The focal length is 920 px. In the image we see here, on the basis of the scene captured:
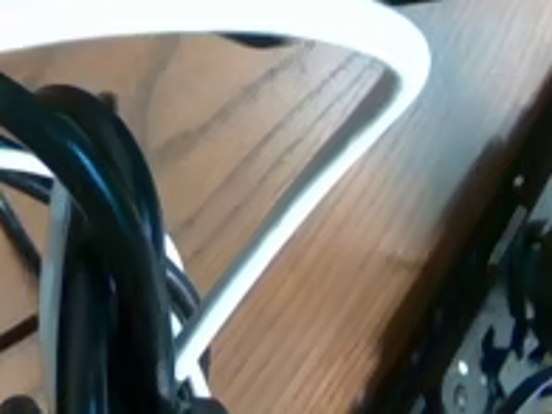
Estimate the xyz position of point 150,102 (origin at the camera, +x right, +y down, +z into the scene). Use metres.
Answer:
(-0.043, -0.036, 0.309)

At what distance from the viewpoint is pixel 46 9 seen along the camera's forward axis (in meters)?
0.069

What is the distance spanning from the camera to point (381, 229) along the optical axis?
42.3 centimetres

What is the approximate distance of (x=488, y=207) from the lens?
0.503 m

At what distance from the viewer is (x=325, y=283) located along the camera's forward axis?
38.8 centimetres

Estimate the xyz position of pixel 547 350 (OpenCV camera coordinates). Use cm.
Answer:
(12.2, 6.5, 45.7)

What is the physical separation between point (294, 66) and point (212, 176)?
0.226 feet

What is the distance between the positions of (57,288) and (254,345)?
26.7cm

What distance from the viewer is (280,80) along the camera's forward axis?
1.208ft

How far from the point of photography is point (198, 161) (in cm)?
32.9

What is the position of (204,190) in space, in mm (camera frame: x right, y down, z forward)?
(-27, -6, 331)

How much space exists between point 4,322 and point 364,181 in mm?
198

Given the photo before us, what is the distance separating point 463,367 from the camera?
41.3cm

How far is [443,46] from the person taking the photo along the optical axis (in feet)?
1.556

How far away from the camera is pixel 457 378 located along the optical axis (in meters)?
0.412

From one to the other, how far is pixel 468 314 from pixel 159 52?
0.199 metres

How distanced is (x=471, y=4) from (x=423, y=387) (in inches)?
8.26
